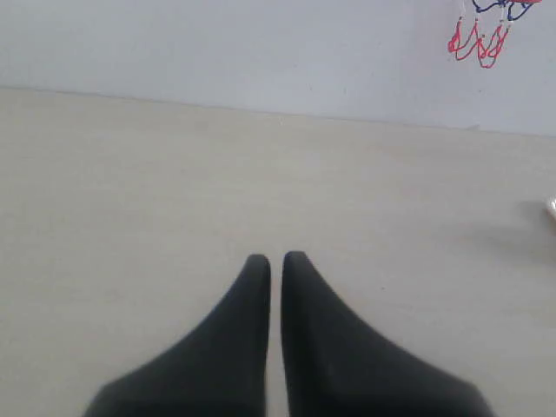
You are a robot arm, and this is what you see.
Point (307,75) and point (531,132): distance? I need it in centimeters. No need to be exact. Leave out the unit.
39
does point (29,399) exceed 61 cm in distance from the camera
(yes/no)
no
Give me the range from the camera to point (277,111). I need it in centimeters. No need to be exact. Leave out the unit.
70
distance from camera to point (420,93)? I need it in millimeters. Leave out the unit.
679
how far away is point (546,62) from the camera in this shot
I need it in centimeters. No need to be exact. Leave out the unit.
65
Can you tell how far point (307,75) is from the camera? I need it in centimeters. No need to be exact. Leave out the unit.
66
